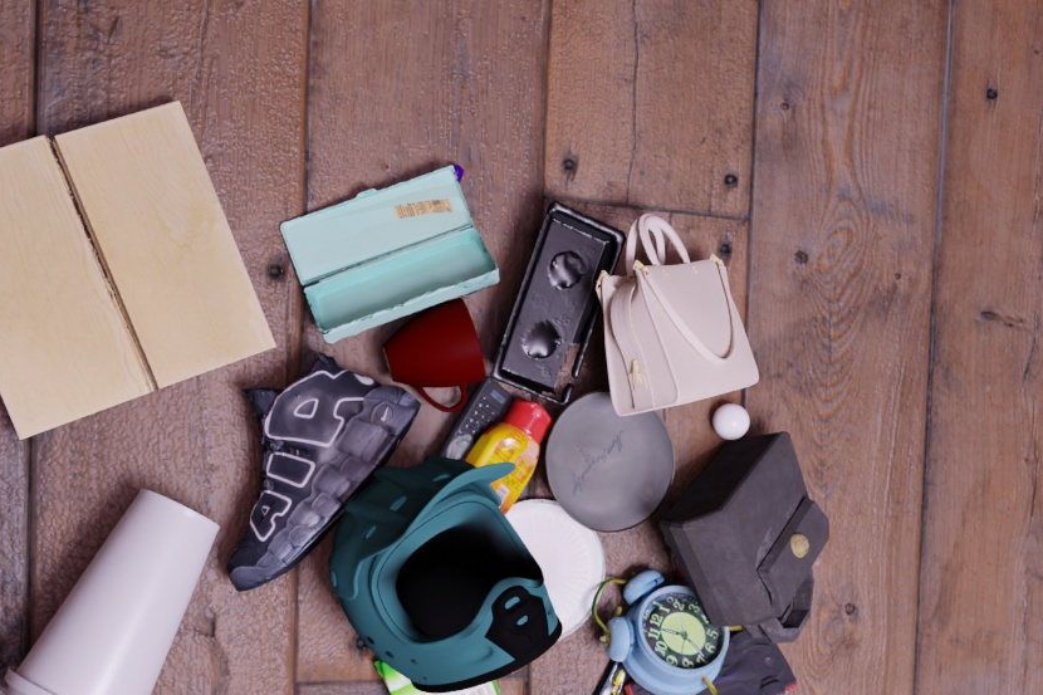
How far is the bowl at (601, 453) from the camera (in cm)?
122.8
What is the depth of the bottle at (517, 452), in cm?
119.5
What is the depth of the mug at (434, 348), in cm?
115.8
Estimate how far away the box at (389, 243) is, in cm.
114.4
